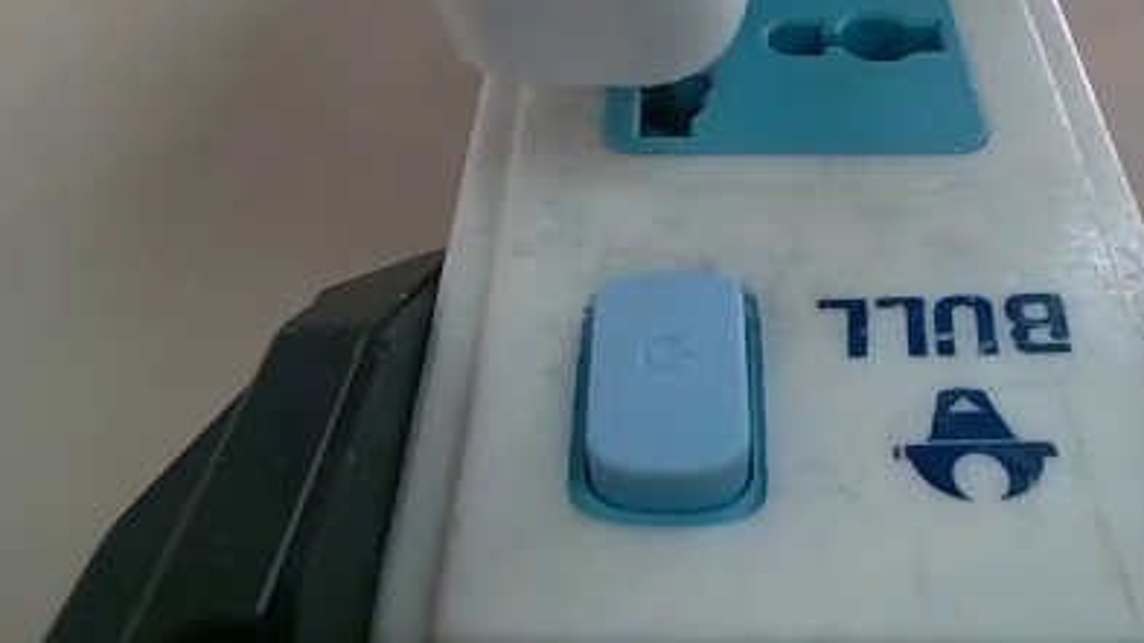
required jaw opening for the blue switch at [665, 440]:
1.2 cm.
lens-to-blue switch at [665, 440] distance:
7.4 cm.
